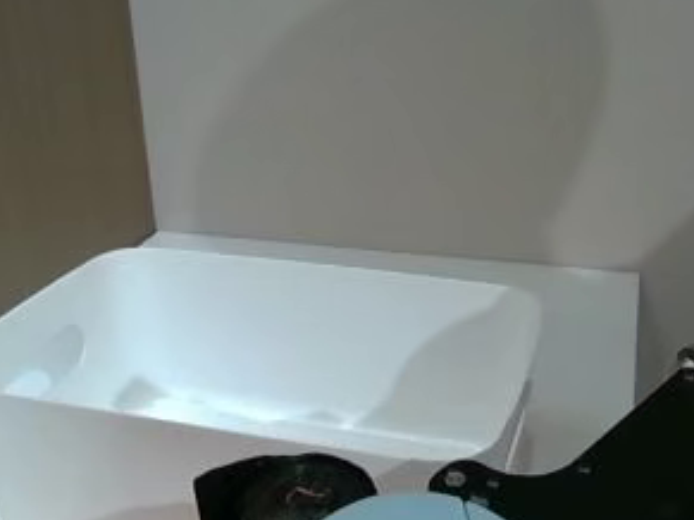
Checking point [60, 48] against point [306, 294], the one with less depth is point [306, 294].
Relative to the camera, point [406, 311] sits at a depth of 60.7 cm.
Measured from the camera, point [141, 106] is 95.2 cm away.
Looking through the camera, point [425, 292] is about 60.0 cm away.
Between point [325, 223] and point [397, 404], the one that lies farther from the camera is point [325, 223].
